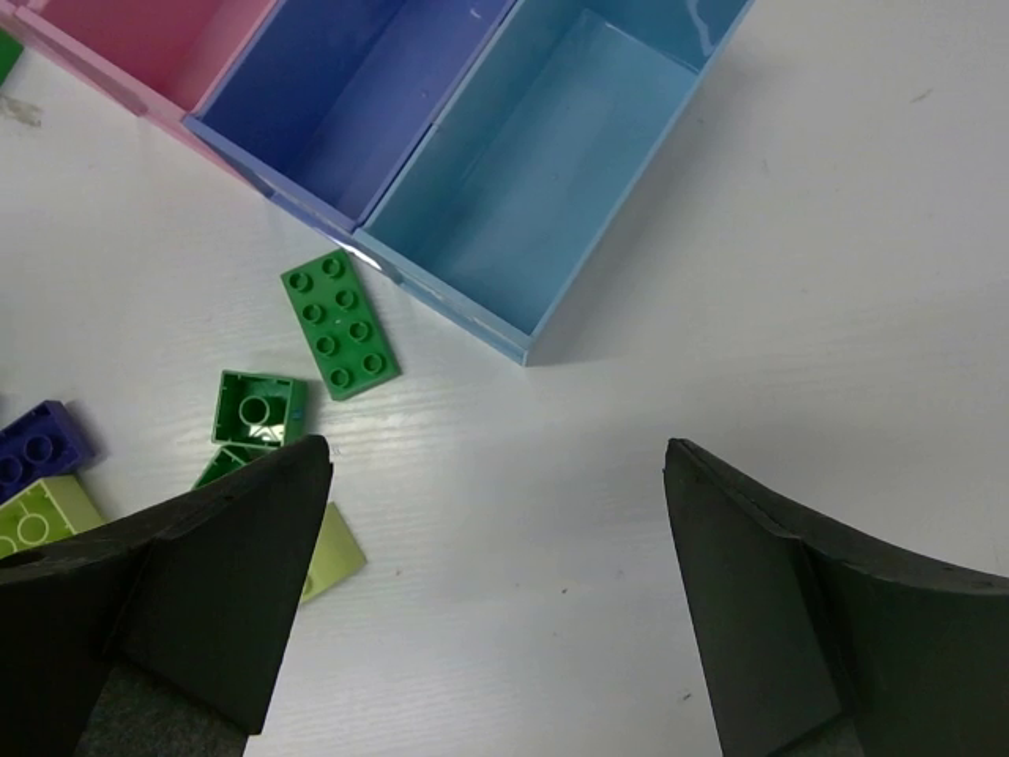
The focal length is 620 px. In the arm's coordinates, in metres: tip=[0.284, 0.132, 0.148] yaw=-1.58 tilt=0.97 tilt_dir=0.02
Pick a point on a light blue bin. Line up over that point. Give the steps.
Light blue bin: pixel (552, 174)
Where the gripper would land: (517, 444)
Gap right in the picture ≈ 0.016 m
Gap up in the picture ≈ 0.127 m
Picture right, in the arm's axes = (cos(yaw), sin(yaw)) = (cos(-1.58), sin(-1.58)) = (-0.009, -1.000)
Picture up, in the arm's axes = (-sin(yaw), cos(yaw)) = (1.000, -0.009)
Move = gap right × picture right + gap up × picture up = 0.016 × (-0.009, -1.000) + 0.127 × (1.000, -0.009) = (0.127, -0.017) m
Goal = tip + move = (0.284, 0.132) + (0.127, -0.017) = (0.411, 0.115) m
Distance to move = √(0.127² + (-0.017)²) = 0.128 m
Lined up before moving (within 0.02 m)? 0.128 ≥ 0.02, so no
